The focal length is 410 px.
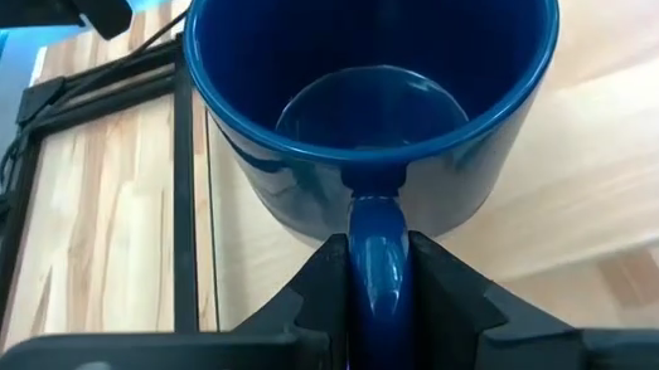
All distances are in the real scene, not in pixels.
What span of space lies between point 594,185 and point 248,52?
0.525 ft

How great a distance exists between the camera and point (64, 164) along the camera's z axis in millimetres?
493

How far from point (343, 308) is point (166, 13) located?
23.87 inches

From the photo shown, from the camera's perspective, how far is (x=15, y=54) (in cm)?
227.5

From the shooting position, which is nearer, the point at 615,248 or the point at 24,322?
the point at 615,248

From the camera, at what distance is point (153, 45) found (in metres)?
0.536

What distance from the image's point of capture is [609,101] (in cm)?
20.0

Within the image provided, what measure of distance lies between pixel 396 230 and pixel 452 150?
0.92 inches

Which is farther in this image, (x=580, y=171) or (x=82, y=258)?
(x=82, y=258)

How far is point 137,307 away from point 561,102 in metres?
0.378

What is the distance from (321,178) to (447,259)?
3.5 cm

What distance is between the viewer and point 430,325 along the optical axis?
78 millimetres

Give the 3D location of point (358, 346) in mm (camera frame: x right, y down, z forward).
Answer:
(6, 32, 81)

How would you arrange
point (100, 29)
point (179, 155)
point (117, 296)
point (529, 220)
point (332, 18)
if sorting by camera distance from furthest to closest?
1. point (179, 155)
2. point (117, 296)
3. point (100, 29)
4. point (529, 220)
5. point (332, 18)

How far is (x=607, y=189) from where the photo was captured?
17.9 centimetres

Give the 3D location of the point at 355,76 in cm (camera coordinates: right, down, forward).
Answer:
(1.2, -4.7, 17.7)

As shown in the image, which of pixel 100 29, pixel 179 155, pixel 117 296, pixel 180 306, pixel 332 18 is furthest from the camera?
pixel 179 155

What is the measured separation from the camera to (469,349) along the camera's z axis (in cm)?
6.0

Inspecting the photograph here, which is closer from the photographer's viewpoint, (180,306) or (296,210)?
(296,210)

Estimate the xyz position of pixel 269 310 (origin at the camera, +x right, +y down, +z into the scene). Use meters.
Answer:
(-0.010, 0.020, 0.066)

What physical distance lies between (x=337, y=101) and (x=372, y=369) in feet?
0.389

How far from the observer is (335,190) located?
0.104 meters

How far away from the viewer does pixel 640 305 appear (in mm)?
281
